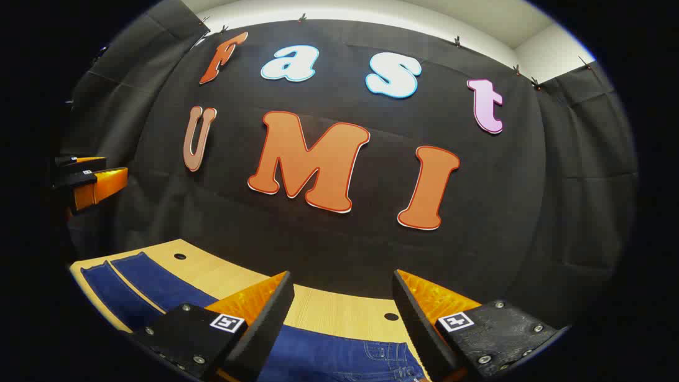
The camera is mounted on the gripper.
### How far does pixel (200, 236) lie from the point of view of this shot?
A) 122.3 centimetres B) 70.3 centimetres
B) 70.3 centimetres

### How far from the table at (338, 309) is pixel (436, 93)?
A) 208.8 centimetres B) 95.8 centimetres
B) 95.8 centimetres

### Could you estimate how far the table at (338, 309) is from the camera?
A) 28.4 centimetres B) 59.1 centimetres C) 41.0 centimetres
B) 59.1 centimetres

### I want to know how far pixel (479, 293) is from the camera.
A) 259.5 centimetres B) 163.8 centimetres C) 65.3 centimetres D) 103.4 centimetres
C) 65.3 centimetres

### ok so pixel (294, 245) and pixel (318, 336), which one is further away from the camera in this shot
A) pixel (294, 245) B) pixel (318, 336)
A) pixel (294, 245)

